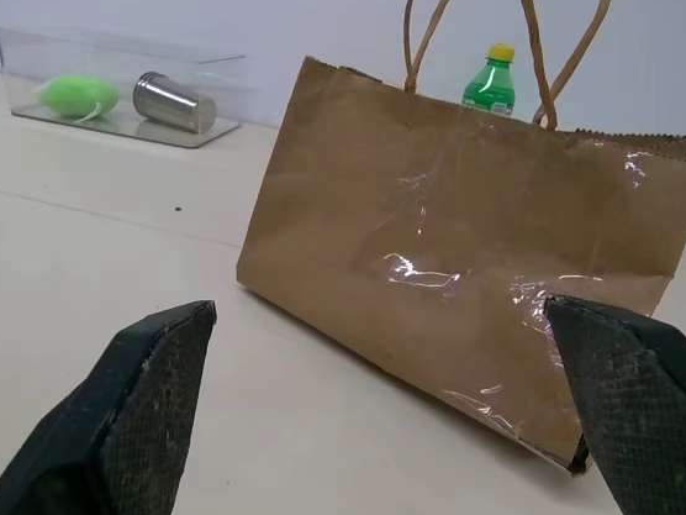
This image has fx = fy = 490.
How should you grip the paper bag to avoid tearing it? gently, by its handles
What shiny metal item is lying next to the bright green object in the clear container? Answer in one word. cup
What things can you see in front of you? paper bag, green bottle, metal cup, green object, clear box
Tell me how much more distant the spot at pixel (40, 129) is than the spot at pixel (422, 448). ~13.3 inches
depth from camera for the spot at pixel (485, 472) ~8.1 inches
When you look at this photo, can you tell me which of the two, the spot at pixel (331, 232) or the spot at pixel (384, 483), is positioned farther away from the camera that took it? the spot at pixel (331, 232)
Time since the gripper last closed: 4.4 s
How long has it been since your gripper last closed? 4.4 s
